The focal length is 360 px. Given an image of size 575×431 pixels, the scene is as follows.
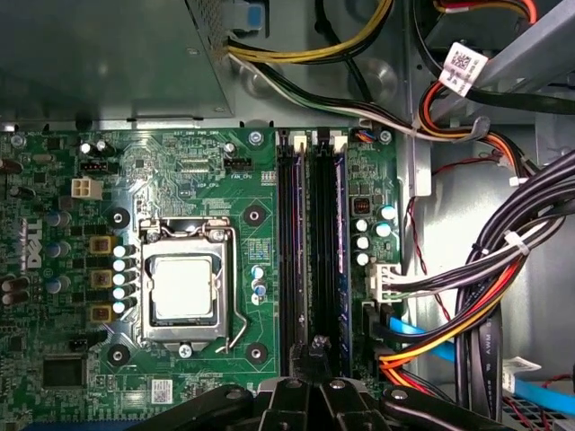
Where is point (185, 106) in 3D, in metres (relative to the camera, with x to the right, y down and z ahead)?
(-0.055, -0.061, 0.190)

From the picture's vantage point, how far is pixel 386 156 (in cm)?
20.0

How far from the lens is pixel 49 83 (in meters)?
0.16

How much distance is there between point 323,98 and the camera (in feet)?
0.65

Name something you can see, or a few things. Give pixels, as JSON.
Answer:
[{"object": "wire lever", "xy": [235, 278]}]

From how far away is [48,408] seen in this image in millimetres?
189

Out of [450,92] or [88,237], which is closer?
[450,92]

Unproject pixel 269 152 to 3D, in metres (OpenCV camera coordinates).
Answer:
(-0.010, -0.038, 0.199)

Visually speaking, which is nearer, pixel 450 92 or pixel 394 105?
pixel 450 92

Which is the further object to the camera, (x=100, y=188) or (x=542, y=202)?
(x=100, y=188)

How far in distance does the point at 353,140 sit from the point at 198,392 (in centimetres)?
16.2

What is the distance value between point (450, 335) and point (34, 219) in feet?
0.72

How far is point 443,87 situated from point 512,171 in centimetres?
5.2

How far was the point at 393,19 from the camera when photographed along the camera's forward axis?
8.36 inches

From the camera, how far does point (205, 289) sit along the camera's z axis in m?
0.19

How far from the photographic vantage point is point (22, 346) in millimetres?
190

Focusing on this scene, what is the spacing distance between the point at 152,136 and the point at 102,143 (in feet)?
0.08

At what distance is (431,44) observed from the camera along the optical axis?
20.1 cm
